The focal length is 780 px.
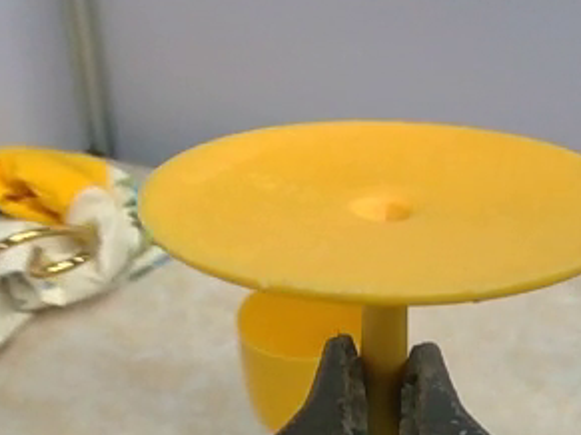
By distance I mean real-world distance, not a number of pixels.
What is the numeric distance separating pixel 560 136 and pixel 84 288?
489mm

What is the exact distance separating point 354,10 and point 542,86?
212 millimetres

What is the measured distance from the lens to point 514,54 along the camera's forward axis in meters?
0.78

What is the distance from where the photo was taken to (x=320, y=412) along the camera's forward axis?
106 mm

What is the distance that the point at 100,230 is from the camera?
0.72m

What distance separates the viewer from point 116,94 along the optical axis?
1.02 metres

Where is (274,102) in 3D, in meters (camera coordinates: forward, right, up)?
(0.924, -0.016, 0.132)

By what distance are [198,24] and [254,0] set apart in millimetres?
81

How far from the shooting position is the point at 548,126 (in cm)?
79.3

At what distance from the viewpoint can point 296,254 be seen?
98 millimetres

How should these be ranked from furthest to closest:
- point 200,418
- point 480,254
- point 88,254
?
point 88,254 > point 200,418 > point 480,254

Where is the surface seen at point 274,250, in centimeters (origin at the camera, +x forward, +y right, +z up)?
(9.9, -0.2, -0.4)

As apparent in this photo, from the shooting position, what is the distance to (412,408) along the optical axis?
0.11 m

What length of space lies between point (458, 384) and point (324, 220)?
21.71 inches

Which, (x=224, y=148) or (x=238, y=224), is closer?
(x=238, y=224)

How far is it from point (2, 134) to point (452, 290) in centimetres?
91.0

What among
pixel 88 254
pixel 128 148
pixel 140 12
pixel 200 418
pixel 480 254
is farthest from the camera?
pixel 128 148

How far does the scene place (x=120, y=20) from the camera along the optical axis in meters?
0.97

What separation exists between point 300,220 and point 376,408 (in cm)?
2.8

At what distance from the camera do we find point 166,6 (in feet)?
3.05

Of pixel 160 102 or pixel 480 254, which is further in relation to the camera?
pixel 160 102

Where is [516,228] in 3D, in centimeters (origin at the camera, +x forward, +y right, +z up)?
(10.5, 3.1, -0.1)

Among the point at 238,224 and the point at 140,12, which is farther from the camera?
the point at 140,12
